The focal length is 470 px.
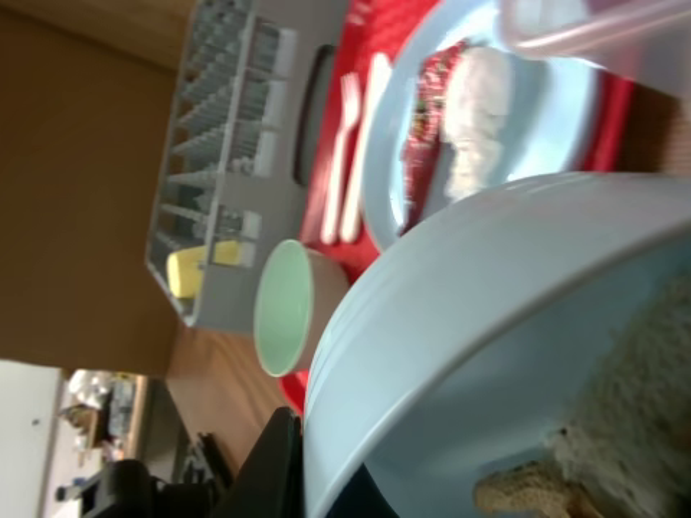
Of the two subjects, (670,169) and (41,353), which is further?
(41,353)

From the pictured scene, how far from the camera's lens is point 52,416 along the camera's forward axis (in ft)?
7.035

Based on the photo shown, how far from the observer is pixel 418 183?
322 millimetres

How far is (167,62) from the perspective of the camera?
98.4cm

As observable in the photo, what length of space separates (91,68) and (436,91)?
2.878 feet

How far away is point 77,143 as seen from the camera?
3.016 ft

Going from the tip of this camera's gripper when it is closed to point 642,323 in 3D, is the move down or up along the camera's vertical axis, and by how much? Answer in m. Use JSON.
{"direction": "up", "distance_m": 0.018}

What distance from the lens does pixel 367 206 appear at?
0.370 meters

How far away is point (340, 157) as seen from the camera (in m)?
0.438

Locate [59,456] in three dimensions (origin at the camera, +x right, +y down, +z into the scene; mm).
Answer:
(-1405, 976, 2169)

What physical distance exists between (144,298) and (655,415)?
103.9 centimetres

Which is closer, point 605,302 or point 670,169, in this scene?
point 605,302

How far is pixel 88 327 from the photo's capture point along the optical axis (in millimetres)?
967

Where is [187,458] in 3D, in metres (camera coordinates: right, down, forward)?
(-0.228, 0.288, 0.656)

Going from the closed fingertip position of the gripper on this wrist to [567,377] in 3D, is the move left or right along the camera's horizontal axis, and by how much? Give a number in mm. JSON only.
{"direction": "right", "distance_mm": 66}

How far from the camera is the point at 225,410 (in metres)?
0.638

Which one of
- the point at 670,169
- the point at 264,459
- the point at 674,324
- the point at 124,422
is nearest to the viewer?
the point at 264,459

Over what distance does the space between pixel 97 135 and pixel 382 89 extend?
78.7 centimetres

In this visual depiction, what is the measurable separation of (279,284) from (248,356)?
180 millimetres

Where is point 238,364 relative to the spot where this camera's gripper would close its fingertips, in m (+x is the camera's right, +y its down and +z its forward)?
(-0.136, 0.108, 0.525)

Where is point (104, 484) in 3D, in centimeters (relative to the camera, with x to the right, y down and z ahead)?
(-25.8, 24.2, 47.7)

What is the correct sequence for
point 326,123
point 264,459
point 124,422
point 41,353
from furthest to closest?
1. point 124,422
2. point 41,353
3. point 326,123
4. point 264,459

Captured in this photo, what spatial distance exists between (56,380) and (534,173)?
97.77 inches

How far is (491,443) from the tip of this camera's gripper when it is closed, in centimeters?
5.9

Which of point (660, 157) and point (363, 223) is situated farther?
point (363, 223)

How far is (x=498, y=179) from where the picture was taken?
10.87 inches

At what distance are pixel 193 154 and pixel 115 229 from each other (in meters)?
0.311
